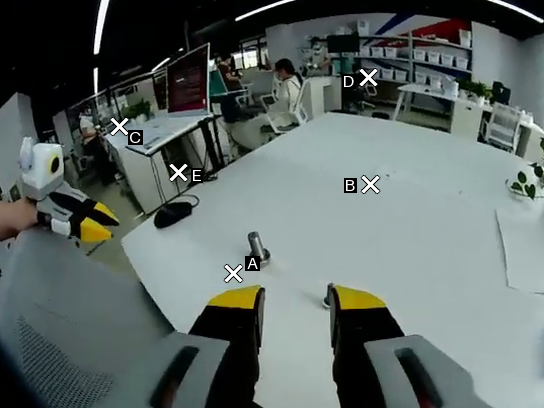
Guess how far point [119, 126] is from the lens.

8.1 feet.

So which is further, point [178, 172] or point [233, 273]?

Point [178, 172].

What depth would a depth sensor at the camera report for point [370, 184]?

1.6 feet.

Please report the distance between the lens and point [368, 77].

11.3 feet.

